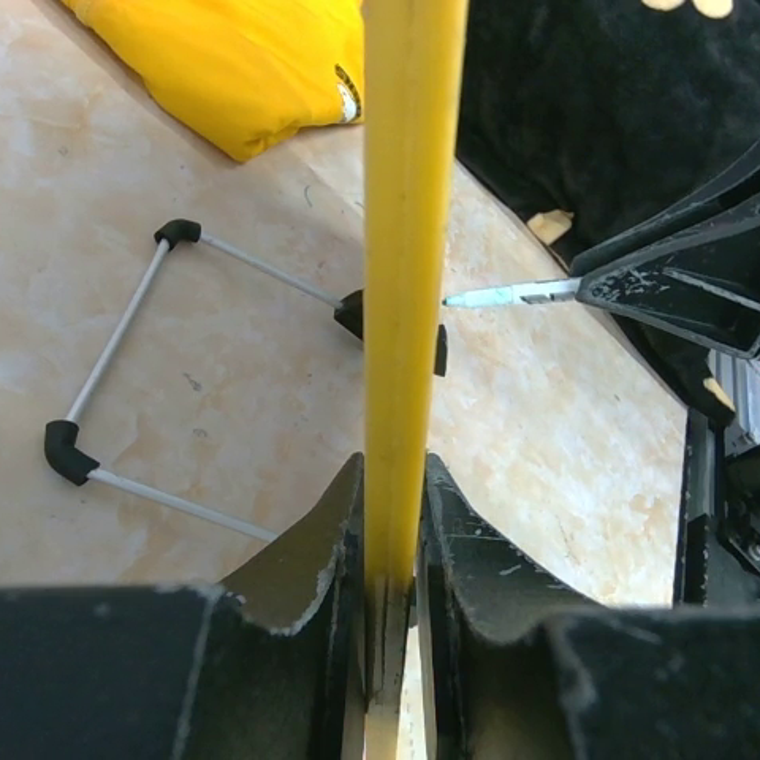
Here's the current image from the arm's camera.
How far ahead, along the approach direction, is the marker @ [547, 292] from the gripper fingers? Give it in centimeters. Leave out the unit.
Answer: 14.0
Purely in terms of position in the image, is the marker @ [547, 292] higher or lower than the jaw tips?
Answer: higher
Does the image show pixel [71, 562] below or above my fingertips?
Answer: below
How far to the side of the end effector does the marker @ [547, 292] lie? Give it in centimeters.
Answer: right 6.6
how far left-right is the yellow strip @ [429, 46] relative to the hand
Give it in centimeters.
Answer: right 0.3
